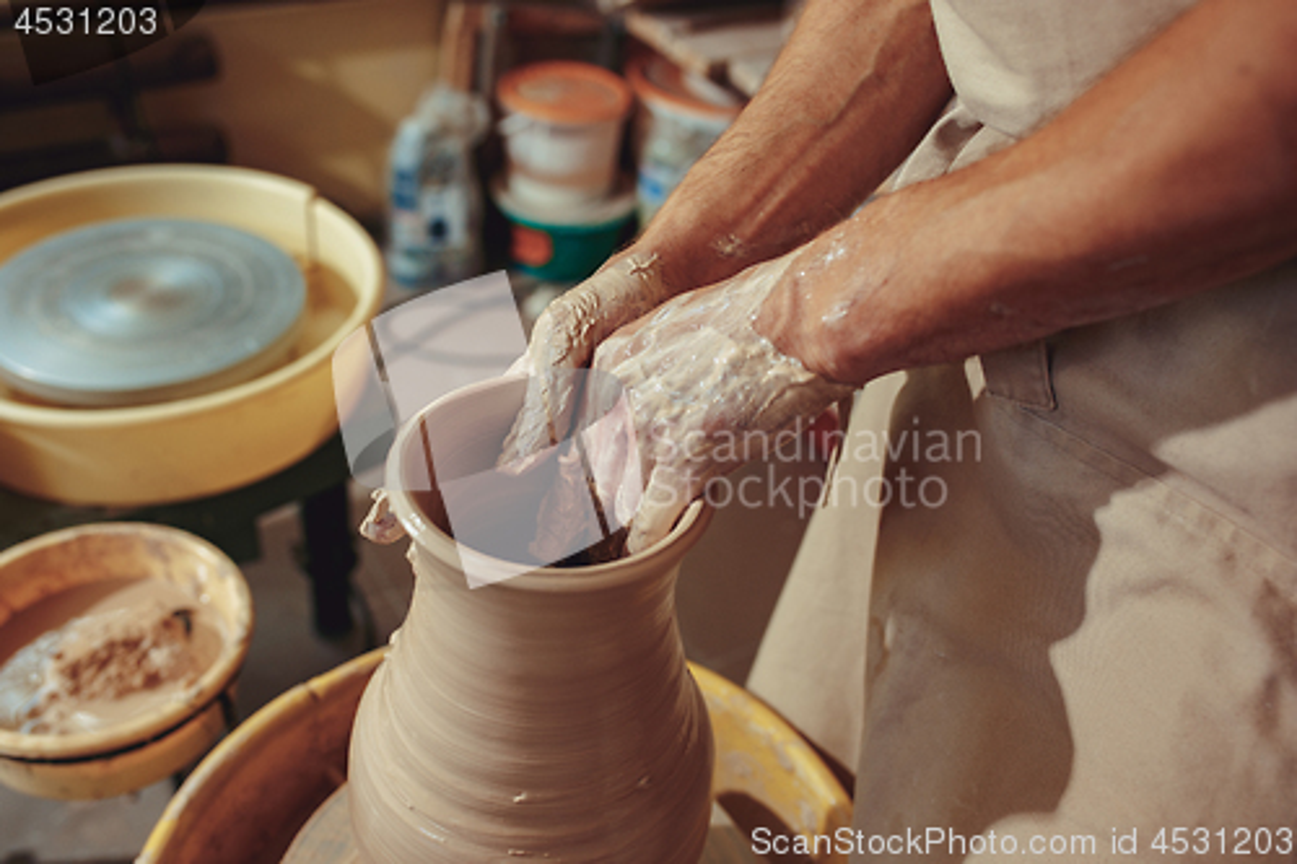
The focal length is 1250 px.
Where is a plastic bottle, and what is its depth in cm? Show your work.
Location: (434, 193)
Endpoints: (424, 289), (447, 86)
Size in pixels = √((447 - 424)² + (289 - 86)²) = 204 px
True size ≈ 28.6 cm
Distance from the camera = focal length · true size / size in pixels = 1250 · 28.6 / 204 = 175.2 cm
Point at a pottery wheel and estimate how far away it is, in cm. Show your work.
Location: (343, 849)
Endpoints: (297, 839), (763, 860)
Size in pixels = √((763 - 297)² + (860 - 839)²) = 466 px
True size ≈ 26.2 cm
Distance from the camera = focal length · true size / size in pixels = 1250 · 26.2 / 466 = 70.3 cm
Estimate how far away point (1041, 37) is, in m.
0.523
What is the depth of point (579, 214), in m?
1.771
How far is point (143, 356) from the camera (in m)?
0.908
